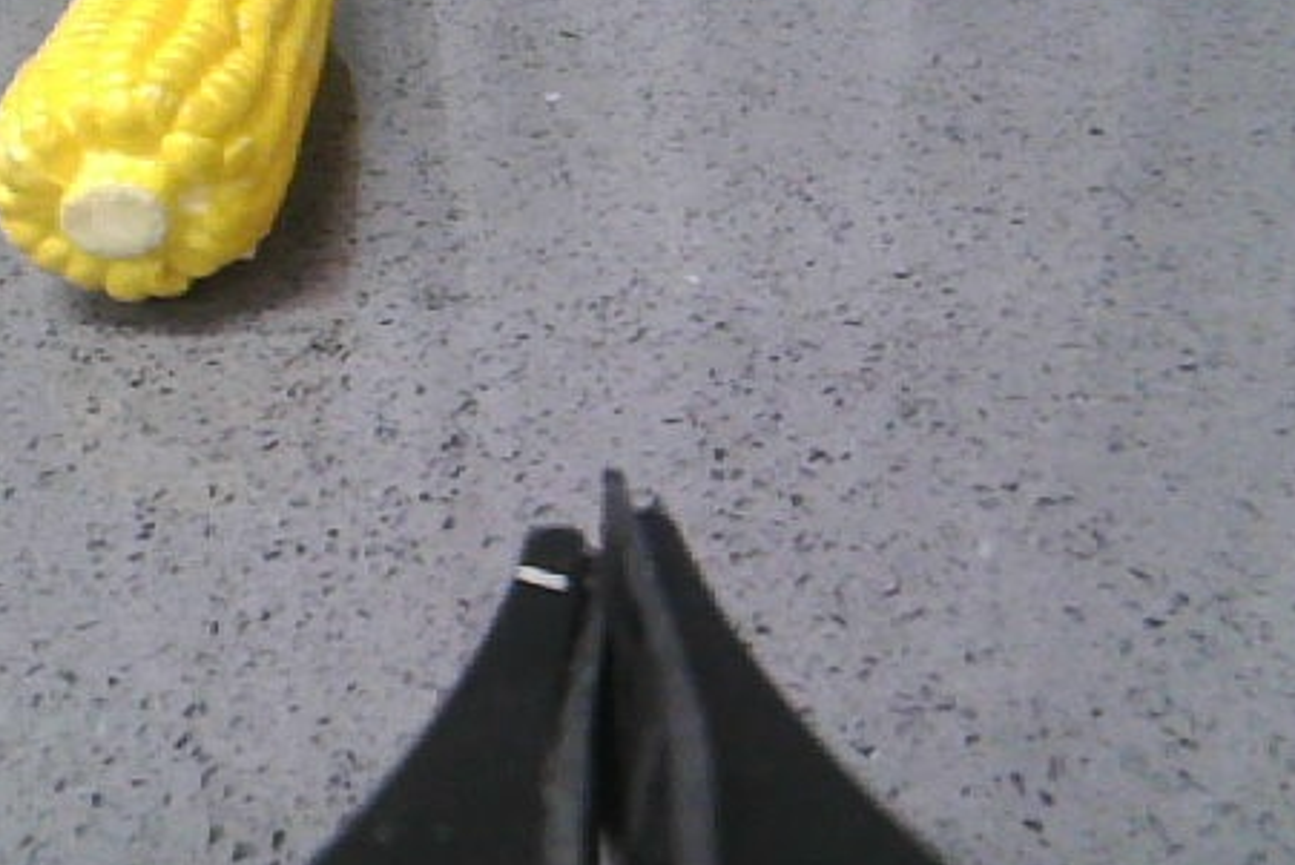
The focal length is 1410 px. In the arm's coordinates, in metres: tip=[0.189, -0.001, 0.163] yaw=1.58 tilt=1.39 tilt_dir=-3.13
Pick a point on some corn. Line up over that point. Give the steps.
Corn: pixel (176, 70)
Where the gripper would land: below the image
Offset right in the image ~ -0.070 m
Offset up in the image ~ 0.132 m
Image right, in the arm's axes = (cos(yaw), sin(yaw)) = (cos(1.58), sin(1.58)) = (-0.009, 1.000)
Image up, in the arm's axes = (-sin(yaw), cos(yaw)) = (-1.000, -0.009)
Move = offset right * image right + offset up * image up = -0.070 * (-0.009, 1.000) + 0.132 * (-1.000, -0.009) = (-0.131, -0.071) m
New position = tip + move = (0.189, -0.001) + (-0.131, -0.071) = (0.058, -0.072) m
Distance to move = sqrt((-0.131)**2 + (-0.071)**2) = 0.149 m
Lined up to begin with (within 0.02 m)? 0.149 >= 0.02, so no
